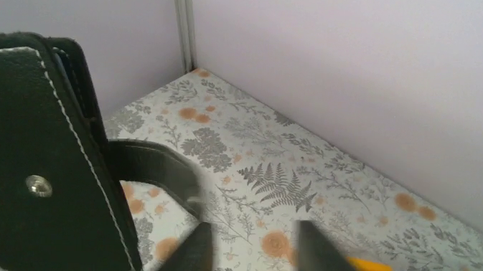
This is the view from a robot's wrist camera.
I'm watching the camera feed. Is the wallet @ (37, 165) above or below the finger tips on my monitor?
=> above
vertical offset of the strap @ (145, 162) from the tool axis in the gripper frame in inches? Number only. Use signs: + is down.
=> -0.3
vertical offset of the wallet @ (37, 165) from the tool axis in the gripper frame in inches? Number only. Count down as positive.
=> -0.7
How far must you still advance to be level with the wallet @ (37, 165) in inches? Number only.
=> 0.5
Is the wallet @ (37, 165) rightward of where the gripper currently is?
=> no
